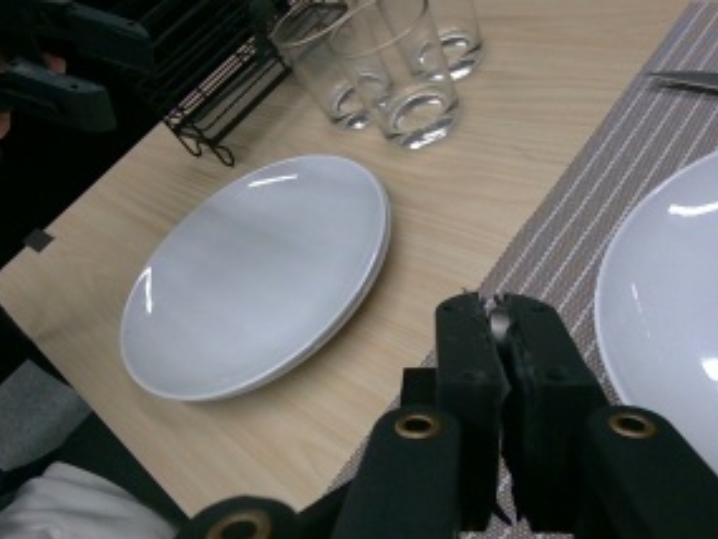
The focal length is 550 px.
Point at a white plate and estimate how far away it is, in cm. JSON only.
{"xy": [260, 270], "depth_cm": 38.8}
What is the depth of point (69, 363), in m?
0.414
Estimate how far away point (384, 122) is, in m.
0.400
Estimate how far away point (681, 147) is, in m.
0.319
